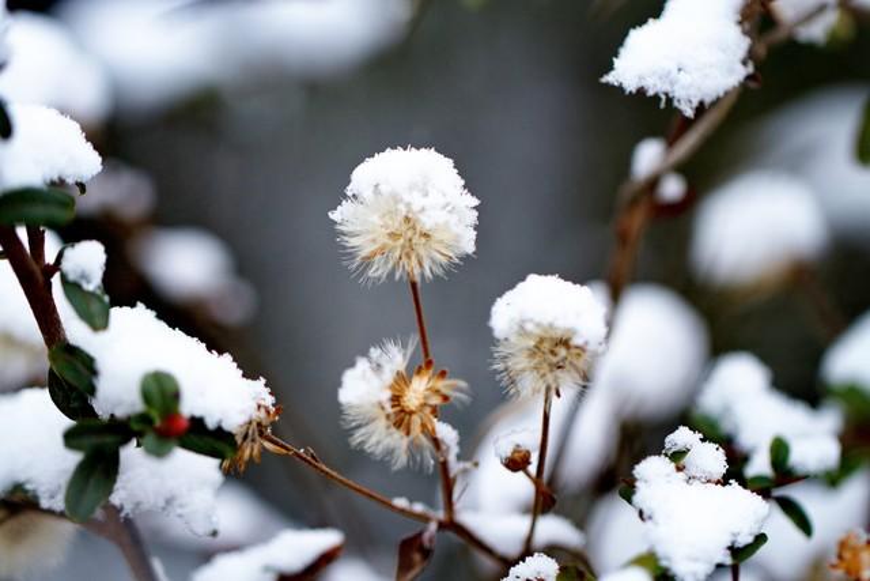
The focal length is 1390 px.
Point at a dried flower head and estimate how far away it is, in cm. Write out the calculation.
Pixel: (407, 215)
Endpoints: (336, 227), (479, 202)
Size in pixels = √((479 - 336)² + (227 - 202)²) = 145 px
Physical size ≈ 2.3 cm
Depth = focal length · physical size / size in pixels = 1390 · 2.3 / 145 = 22.0 cm
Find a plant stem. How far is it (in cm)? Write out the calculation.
Pixel: (381, 500)
Endpoints: (261, 437), (511, 559)
Size in pixels = √((511 - 261)² + (559 - 437)²) = 278 px
Physical size ≈ 4.6 cm
Depth = focal length · physical size / size in pixels = 1390 · 4.6 / 278 = 23.0 cm
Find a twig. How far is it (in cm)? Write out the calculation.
Pixel: (540, 467)
Endpoints: (528, 551), (549, 388)
Size in pixels = √((549 - 528)² + (551 - 388)²) = 164 px
Physical size ≈ 2.6 cm
Depth = focal length · physical size / size in pixels = 1390 · 2.6 / 164 = 22.0 cm
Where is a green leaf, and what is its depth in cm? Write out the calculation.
Pixel: (91, 483)
Endpoints: (72, 520), (109, 451)
Size in pixels = √((109 - 72)² + (520 - 451)²) = 78 px
Physical size ≈ 1.2 cm
Depth = focal length · physical size / size in pixels = 1390 · 1.2 / 78 = 21.4 cm
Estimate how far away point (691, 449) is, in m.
0.218
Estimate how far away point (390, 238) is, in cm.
22.5
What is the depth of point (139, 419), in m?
0.208
